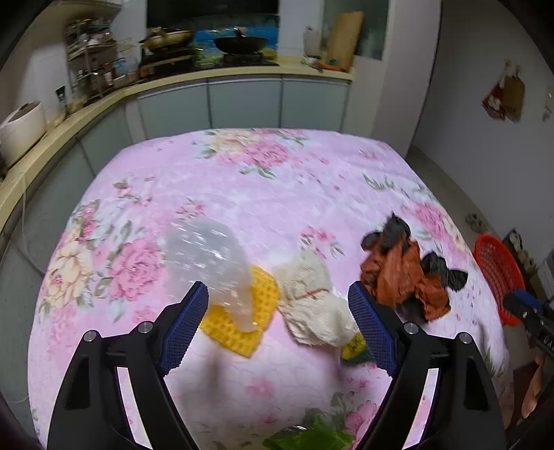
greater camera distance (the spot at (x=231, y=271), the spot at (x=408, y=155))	spot at (x=408, y=155)
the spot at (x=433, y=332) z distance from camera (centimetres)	16.1
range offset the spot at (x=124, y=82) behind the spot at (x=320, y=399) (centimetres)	64.4
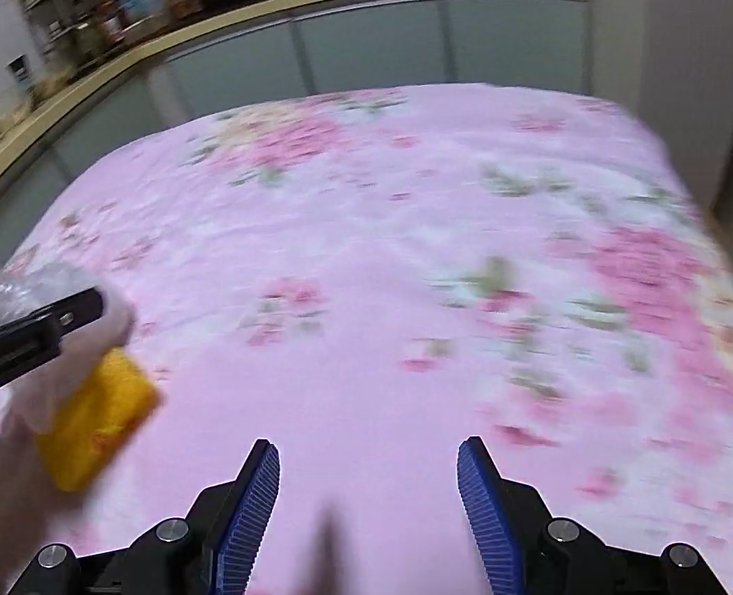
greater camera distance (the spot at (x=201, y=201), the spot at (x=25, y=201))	spot at (x=25, y=201)
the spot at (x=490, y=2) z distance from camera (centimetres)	82.4
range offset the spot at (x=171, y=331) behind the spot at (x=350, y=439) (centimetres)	6.5
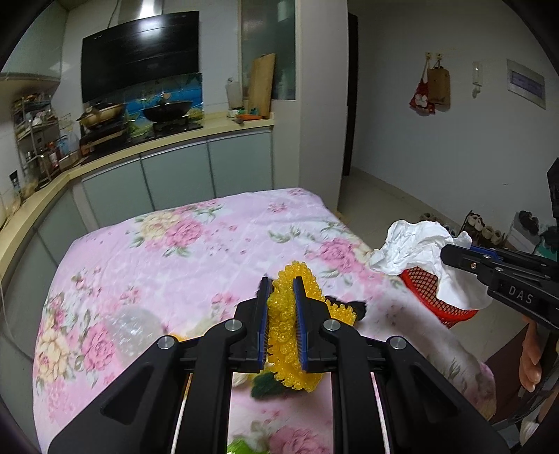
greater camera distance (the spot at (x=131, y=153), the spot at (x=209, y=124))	spot at (x=209, y=124)
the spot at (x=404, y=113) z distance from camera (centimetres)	158.6
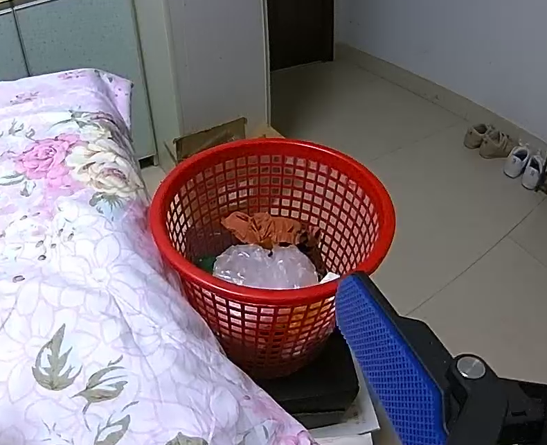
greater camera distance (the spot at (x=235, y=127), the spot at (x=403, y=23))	spot at (x=403, y=23)
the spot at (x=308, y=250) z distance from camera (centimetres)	44.1
